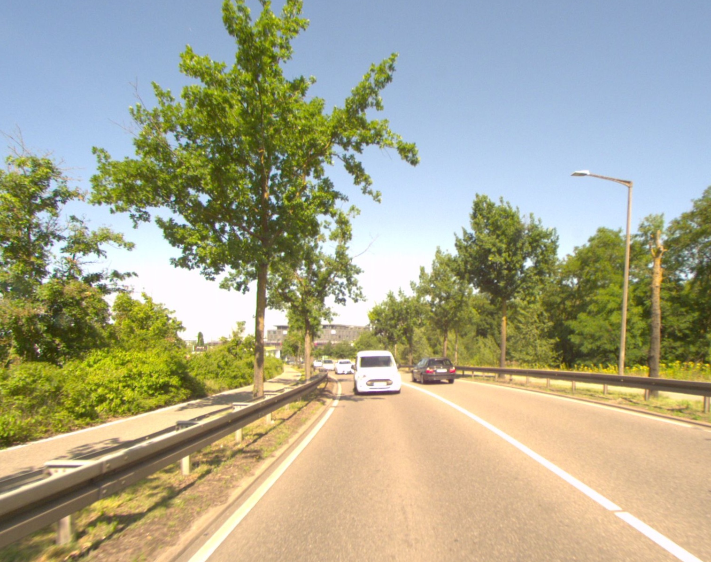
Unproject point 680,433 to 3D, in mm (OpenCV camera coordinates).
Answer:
(6176, 2811, 7061)

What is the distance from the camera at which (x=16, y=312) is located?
34.4ft

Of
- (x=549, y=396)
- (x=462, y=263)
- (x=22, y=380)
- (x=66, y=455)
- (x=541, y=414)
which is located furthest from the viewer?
(x=462, y=263)

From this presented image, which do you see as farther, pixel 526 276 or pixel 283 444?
pixel 526 276

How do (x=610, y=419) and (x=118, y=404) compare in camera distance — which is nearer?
(x=610, y=419)

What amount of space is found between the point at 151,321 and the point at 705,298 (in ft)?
95.1

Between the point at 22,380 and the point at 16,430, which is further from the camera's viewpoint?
the point at 22,380

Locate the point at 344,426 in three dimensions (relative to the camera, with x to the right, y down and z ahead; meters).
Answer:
(-0.22, 3.42, 9.76)

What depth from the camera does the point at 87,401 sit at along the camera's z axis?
32.1 feet

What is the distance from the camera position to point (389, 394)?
17.4 metres

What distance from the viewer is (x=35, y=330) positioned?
456 inches

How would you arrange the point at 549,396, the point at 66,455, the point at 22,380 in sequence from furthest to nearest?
the point at 549,396, the point at 22,380, the point at 66,455

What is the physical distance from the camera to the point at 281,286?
20486 mm

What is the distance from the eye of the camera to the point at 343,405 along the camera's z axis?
1410 centimetres

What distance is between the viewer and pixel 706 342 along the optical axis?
21.8 metres

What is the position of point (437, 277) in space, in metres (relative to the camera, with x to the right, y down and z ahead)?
(6.98, -0.23, 35.37)

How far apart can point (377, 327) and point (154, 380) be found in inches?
1838

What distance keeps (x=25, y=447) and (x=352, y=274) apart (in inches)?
663

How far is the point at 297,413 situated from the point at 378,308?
47.2 meters

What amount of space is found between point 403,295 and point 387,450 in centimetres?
4009

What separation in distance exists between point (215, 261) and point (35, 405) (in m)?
4.10

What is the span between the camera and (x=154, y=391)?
11981 millimetres

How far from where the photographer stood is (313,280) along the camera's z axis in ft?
75.8
